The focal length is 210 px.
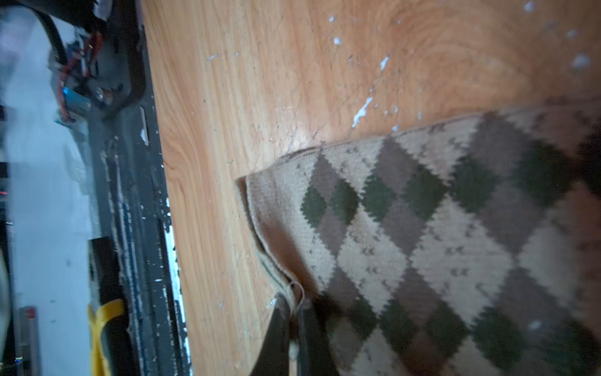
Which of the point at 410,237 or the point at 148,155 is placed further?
the point at 148,155

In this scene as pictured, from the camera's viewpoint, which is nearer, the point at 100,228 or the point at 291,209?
the point at 291,209

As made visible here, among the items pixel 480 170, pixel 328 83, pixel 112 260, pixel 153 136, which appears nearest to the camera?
pixel 480 170

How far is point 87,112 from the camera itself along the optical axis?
0.194m

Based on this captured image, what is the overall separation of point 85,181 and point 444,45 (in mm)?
310

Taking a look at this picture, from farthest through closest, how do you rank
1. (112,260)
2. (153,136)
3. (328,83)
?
(112,260), (153,136), (328,83)

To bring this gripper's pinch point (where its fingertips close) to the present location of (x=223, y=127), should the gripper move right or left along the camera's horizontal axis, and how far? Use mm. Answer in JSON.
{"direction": "left", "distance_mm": 41}

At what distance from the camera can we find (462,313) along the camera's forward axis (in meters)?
0.064

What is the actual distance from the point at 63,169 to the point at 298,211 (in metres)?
0.317

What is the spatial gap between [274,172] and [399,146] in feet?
0.177

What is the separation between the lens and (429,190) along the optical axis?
0.219 feet

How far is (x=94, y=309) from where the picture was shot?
0.580ft

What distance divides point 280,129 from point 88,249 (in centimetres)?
20.5

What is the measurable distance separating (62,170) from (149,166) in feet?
0.590

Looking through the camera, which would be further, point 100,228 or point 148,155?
point 100,228

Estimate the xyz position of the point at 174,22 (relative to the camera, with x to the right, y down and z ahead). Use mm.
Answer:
(-83, -104, 146)

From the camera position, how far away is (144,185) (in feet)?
0.567

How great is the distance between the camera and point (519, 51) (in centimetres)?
6.3

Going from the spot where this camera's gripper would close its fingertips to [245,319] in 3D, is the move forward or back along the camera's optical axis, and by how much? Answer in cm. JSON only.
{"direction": "forward", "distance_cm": 2.4}

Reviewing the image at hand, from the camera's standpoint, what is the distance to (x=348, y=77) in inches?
3.48

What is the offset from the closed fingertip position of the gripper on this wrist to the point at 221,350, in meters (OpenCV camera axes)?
(-0.043, 0.046, 0.034)

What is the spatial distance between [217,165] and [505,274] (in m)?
0.130

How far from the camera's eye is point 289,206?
0.095 metres

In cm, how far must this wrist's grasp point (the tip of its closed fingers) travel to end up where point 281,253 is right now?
2.0

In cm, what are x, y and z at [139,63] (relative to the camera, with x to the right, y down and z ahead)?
(-12.5, -9.0, 17.0)

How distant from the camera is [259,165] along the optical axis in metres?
0.112

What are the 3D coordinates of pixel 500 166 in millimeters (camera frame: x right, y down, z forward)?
(58, -4, 59)
